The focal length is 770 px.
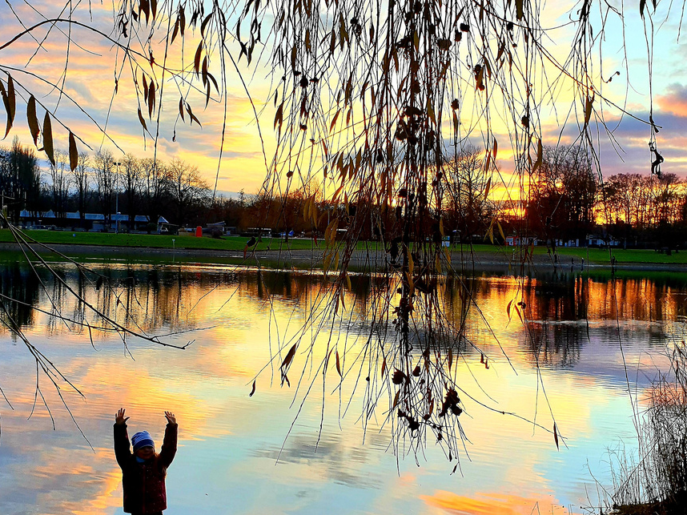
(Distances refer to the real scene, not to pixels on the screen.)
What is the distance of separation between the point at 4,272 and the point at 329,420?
30927 millimetres

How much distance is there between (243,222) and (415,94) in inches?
33.3

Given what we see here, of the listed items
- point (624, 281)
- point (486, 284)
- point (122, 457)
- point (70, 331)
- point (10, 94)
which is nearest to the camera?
point (10, 94)

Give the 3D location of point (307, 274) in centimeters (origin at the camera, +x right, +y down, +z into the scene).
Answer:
(-16, 8, 336)

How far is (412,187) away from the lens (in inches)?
118

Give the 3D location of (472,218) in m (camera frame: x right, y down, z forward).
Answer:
(0.51, -0.15, 3.08)

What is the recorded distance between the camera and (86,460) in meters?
11.0

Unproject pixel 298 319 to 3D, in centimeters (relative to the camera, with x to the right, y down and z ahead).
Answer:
(-153, 210, 2579)

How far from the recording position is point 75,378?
16151 mm

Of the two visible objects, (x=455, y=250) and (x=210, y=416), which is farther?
(x=210, y=416)

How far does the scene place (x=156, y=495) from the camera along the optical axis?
656 centimetres

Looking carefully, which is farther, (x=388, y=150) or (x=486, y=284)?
(x=486, y=284)

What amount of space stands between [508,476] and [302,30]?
31.6ft

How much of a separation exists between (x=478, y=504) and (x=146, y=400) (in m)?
7.16

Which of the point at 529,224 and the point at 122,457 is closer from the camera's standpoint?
the point at 529,224

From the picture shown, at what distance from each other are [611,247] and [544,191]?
42 centimetres

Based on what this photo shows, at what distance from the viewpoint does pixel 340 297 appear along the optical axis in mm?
3119

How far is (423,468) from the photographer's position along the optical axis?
37.8ft

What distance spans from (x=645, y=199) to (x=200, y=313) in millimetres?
24861

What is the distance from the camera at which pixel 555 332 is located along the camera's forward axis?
80.3 feet

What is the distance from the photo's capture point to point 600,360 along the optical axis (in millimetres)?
19846

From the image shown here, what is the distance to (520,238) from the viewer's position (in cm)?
320

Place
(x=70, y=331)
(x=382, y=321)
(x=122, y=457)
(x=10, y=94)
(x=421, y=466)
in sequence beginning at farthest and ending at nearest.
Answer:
1. (x=70, y=331)
2. (x=421, y=466)
3. (x=122, y=457)
4. (x=382, y=321)
5. (x=10, y=94)
